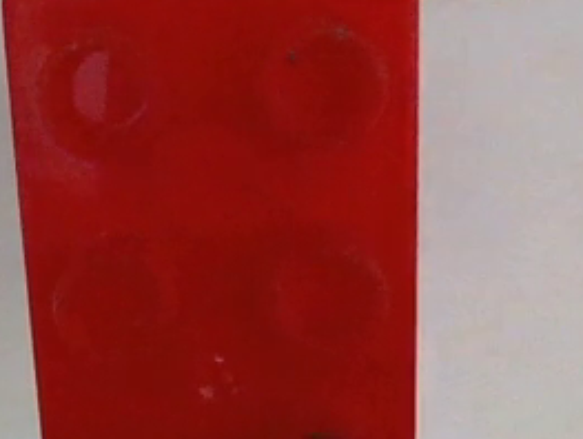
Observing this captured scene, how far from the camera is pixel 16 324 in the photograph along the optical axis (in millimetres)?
149

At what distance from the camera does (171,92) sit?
6.3 centimetres

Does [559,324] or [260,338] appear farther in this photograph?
[559,324]

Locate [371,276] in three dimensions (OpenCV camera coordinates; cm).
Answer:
(0.6, 0.4, 6.6)

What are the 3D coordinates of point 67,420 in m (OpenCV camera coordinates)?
(-0.017, 0.015, 0.066)

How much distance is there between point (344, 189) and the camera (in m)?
0.07

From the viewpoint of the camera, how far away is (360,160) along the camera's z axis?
0.213ft

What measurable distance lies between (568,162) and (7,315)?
108mm

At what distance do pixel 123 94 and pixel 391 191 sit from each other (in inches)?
0.83

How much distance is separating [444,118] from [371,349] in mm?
102

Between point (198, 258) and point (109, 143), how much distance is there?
0.42 inches

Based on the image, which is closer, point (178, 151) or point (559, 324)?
point (178, 151)

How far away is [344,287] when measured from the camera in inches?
2.61

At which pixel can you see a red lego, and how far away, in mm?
[220,340], 66 mm

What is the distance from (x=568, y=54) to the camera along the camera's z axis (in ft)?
0.55

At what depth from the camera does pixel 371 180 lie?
66 mm

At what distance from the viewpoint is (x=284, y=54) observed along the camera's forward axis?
63mm
